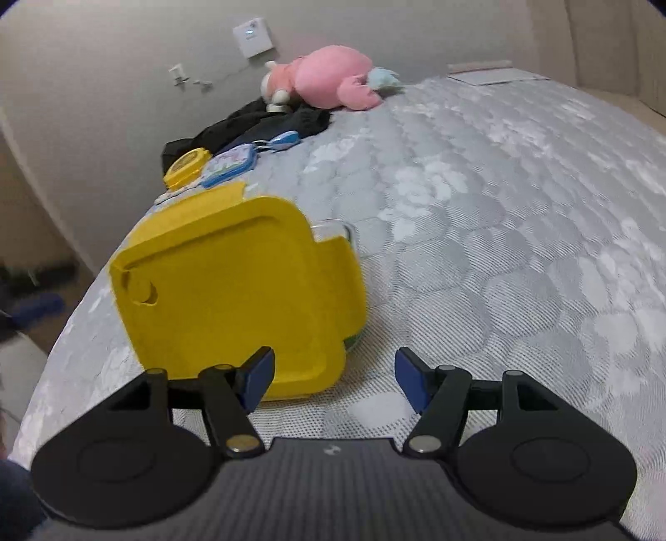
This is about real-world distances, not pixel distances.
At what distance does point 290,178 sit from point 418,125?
296 mm

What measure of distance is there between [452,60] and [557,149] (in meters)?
0.872

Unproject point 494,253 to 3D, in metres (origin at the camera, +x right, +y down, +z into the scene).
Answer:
(0.161, -0.027, 0.277)

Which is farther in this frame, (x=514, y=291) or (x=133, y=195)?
(x=133, y=195)

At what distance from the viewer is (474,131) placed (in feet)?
1.622

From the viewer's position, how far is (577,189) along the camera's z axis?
296 mm

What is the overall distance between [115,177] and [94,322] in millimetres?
1406

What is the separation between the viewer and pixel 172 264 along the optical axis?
0.707 ft

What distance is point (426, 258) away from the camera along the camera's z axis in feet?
1.000

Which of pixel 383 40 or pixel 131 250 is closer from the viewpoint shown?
pixel 131 250

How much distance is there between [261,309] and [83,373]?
0.396 metres

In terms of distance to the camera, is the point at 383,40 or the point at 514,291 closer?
the point at 514,291

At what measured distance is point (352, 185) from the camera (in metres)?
0.470

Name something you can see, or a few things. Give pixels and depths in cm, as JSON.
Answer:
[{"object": "yellow lid", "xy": [237, 291], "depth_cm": 21.3}, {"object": "grey mattress", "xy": [499, 249], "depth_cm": 27.9}]

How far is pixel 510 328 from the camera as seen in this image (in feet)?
0.712

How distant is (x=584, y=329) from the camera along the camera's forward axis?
0.610 feet

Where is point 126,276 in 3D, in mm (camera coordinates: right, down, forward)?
(-176, -4, 223)

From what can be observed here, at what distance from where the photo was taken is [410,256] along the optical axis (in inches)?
12.36
